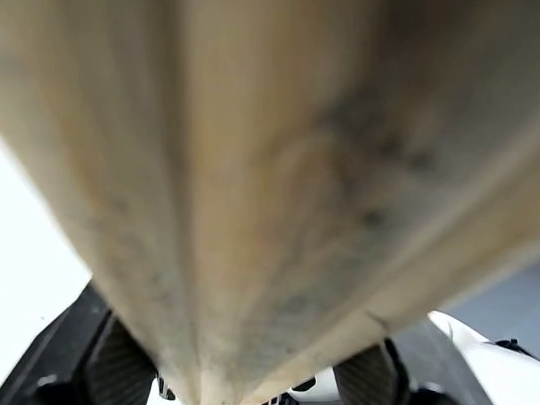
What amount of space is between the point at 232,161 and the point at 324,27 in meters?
0.018

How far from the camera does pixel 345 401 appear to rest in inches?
2.70

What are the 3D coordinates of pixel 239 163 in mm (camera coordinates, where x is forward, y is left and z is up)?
(39, 4, 5)

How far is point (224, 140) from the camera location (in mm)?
39

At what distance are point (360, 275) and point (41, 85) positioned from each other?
54 mm

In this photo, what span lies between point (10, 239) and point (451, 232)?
1.631ft

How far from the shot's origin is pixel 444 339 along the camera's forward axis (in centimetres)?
6.0

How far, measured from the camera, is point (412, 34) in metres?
0.037

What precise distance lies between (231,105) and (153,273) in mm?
31

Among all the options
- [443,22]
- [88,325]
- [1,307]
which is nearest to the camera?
[443,22]

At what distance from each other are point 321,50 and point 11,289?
422 millimetres

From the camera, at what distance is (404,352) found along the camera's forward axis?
0.055m

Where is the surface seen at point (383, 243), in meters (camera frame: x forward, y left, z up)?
(0.047, -0.017, -0.006)

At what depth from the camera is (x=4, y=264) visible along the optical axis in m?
0.338

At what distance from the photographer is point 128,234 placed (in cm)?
4.6

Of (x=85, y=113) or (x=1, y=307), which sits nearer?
(x=85, y=113)

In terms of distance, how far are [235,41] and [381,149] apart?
0.87 inches

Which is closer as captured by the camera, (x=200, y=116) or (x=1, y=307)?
(x=200, y=116)

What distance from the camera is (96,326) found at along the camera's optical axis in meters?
0.056

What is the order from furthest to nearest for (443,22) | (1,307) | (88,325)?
(1,307), (88,325), (443,22)

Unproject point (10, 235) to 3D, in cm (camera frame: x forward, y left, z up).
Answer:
(38.6, 34.4, -4.4)

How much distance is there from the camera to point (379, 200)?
0.142 ft

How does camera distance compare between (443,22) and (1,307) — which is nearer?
(443,22)
